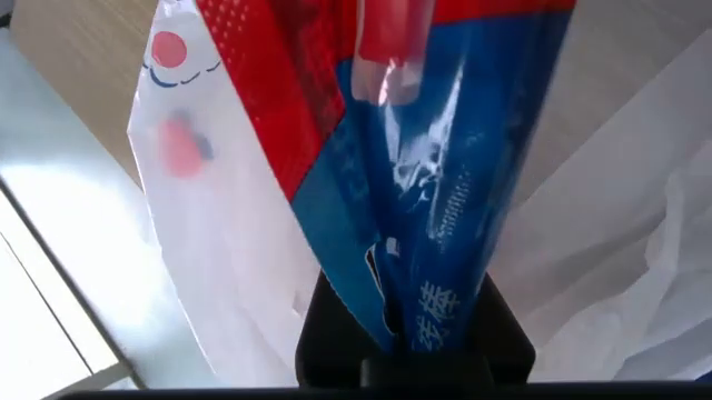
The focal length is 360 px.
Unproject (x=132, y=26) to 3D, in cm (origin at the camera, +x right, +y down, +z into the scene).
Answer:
(-19.1, -14.7, 30.9)

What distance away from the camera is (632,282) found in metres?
0.12

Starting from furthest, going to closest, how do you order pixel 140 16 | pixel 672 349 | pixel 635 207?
pixel 140 16, pixel 635 207, pixel 672 349

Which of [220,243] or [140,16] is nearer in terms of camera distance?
[220,243]

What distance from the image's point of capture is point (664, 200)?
0.443ft

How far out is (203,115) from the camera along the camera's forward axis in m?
0.15

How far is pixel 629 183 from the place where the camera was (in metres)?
0.15

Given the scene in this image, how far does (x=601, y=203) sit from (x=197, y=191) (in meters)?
0.18

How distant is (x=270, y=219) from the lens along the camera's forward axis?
178 millimetres

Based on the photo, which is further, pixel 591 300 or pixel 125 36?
pixel 125 36

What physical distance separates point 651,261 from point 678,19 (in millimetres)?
100

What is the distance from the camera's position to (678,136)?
0.14 meters

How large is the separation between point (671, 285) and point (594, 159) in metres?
0.06

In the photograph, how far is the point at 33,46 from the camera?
0.38 meters

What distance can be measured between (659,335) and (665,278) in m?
0.02

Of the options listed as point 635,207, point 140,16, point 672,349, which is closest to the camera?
point 672,349

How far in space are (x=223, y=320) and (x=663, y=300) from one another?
173mm

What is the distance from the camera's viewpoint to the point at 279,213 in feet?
0.59

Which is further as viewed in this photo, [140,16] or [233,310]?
[140,16]

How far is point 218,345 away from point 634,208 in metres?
0.19

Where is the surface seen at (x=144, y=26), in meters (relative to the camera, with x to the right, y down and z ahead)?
(-0.179, -0.145, 0.306)

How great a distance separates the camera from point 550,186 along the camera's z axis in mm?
173

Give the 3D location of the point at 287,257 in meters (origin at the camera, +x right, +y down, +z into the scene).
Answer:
(-0.034, 0.030, 0.183)
